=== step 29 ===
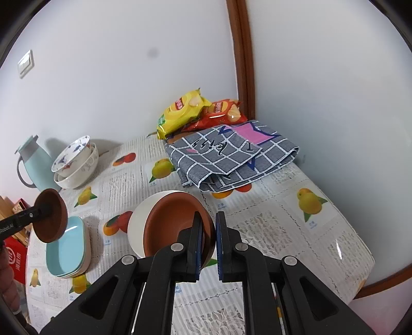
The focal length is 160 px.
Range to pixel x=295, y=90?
36.2 centimetres

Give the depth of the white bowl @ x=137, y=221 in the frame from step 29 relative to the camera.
22.7 centimetres

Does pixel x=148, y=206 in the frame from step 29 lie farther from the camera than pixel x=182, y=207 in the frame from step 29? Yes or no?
Yes

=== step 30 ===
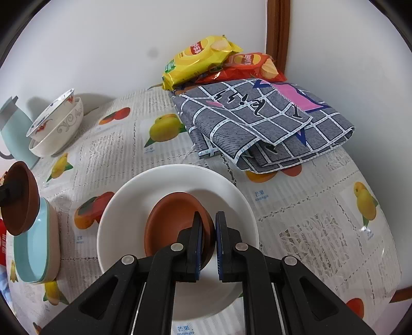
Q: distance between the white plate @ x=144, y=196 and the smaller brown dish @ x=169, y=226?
3.6 centimetres

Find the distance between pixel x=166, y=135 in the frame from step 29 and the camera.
46.2 centimetres

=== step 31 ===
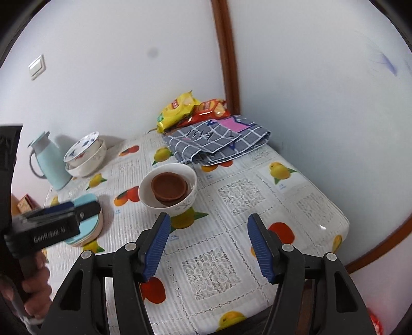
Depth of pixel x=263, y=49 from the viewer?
38.9 centimetres

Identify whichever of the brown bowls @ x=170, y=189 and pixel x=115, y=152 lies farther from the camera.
Pixel x=115, y=152

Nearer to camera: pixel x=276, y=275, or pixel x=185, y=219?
Pixel x=276, y=275

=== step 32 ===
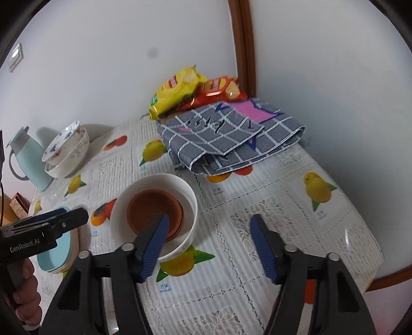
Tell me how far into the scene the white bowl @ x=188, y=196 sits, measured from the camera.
20.0 centimetres

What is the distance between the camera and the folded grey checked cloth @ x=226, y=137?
29.2 centimetres

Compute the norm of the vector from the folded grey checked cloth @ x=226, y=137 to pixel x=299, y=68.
29.3 centimetres

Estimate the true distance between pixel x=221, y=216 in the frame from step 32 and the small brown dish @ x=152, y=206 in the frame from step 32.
10.0 centimetres

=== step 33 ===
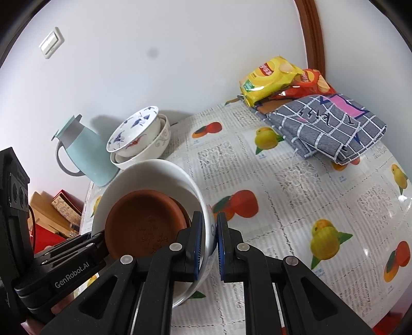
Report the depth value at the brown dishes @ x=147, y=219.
12.1 centimetres

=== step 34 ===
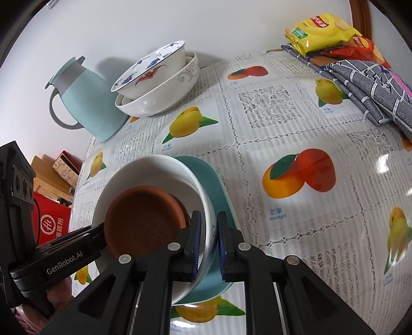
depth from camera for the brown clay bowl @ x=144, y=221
11.9 centimetres

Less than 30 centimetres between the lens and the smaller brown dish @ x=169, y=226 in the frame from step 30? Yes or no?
Yes

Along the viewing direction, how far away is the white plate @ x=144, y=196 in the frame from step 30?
13.1 centimetres

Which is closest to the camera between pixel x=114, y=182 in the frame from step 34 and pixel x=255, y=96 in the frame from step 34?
Pixel x=114, y=182 in the frame from step 34

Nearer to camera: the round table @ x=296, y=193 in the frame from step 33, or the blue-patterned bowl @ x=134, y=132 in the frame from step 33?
The round table

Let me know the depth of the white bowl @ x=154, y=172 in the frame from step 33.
13.7 centimetres

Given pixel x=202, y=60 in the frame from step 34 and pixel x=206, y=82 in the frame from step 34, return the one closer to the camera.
Pixel x=206, y=82 in the frame from step 34

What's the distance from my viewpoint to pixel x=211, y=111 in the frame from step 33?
47.0 centimetres

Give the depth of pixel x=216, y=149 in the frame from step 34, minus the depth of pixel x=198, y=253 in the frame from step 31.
-5.4 centimetres

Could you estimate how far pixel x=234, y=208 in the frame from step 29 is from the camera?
28.3 centimetres

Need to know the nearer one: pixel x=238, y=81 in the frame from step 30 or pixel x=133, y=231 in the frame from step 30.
Pixel x=133, y=231 in the frame from step 30

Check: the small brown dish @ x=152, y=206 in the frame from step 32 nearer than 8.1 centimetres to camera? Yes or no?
No

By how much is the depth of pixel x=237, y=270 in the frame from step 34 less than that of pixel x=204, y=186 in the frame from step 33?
24.0 centimetres

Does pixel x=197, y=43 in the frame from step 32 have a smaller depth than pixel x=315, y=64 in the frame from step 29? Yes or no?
No

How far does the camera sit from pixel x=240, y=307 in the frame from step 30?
10.9 centimetres

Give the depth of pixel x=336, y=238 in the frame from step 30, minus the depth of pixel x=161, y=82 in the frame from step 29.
-33.6 centimetres

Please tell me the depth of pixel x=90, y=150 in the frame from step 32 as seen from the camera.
41.3 centimetres

